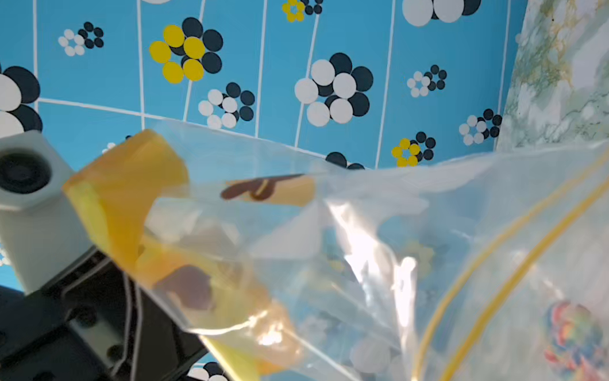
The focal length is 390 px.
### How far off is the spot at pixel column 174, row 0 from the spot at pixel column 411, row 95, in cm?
34.8

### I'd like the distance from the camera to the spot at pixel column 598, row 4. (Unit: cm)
29.4

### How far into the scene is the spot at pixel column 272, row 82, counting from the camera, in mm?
628

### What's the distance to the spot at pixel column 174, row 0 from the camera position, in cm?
62.4

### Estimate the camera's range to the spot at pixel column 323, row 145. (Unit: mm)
636

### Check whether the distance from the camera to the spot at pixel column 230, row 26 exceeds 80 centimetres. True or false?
false

